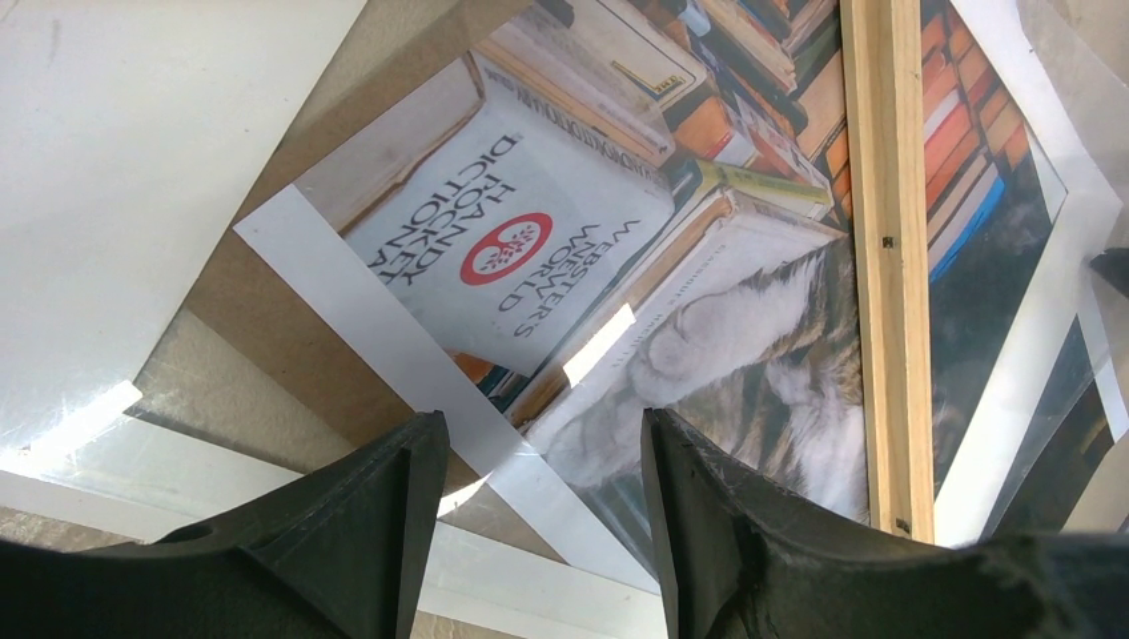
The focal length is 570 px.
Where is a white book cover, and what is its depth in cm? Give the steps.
Location: (515, 225)
Endpoints: (430, 333), (582, 124)
Size in pixels = sqrt((582 - 430)^2 + (333 - 124)^2) = 258 px
Real size: about 7.2 cm
Distance from the camera = focal length * real size / size in pixels = 570 * 7.2 / 258 = 15.9 cm
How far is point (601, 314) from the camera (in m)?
0.171
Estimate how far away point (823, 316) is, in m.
0.217
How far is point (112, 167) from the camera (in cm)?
11.5
